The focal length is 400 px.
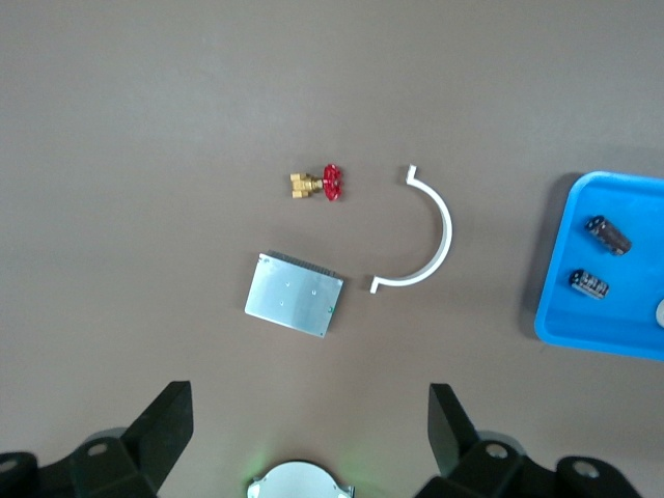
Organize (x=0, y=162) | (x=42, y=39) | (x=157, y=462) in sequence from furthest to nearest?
(x=0, y=162), (x=42, y=39), (x=157, y=462)

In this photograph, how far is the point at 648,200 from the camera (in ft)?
1.917

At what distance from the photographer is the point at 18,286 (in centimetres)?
66.9

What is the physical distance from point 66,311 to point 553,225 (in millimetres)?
799

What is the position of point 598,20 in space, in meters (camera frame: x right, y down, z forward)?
(0.353, -0.313, 0.537)

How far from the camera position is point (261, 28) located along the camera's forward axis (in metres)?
0.561

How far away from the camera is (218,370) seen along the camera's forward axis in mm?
685

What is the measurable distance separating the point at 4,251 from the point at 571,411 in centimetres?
97.8

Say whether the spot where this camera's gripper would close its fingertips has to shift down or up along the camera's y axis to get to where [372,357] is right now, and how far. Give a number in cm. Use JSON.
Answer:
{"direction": "down", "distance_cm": 11.0}

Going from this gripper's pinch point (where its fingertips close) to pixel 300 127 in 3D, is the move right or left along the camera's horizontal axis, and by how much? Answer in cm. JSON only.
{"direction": "left", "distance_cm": 4.1}

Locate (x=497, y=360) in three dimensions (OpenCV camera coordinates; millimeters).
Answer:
(265, 176, 655)

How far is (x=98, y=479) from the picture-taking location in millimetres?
91

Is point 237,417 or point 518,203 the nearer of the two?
point 518,203

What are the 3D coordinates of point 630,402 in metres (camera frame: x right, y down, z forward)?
(0.489, 0.247, 0.660)

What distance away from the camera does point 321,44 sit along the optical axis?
0.561 metres

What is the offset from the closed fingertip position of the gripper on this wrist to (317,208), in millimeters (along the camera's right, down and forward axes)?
(-16, -131, 450)

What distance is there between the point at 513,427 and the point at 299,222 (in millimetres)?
502

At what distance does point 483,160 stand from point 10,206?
2.432 ft

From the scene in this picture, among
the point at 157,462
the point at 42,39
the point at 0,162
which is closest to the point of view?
the point at 157,462

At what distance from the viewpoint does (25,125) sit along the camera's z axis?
1.996 ft

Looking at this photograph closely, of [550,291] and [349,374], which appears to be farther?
[349,374]

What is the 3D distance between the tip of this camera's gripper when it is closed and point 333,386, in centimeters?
54.2

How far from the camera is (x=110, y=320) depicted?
674 millimetres

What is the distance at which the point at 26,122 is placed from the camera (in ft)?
1.995

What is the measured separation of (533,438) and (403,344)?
0.937 feet

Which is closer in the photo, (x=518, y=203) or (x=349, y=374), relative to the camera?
(x=518, y=203)

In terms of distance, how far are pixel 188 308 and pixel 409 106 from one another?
470mm
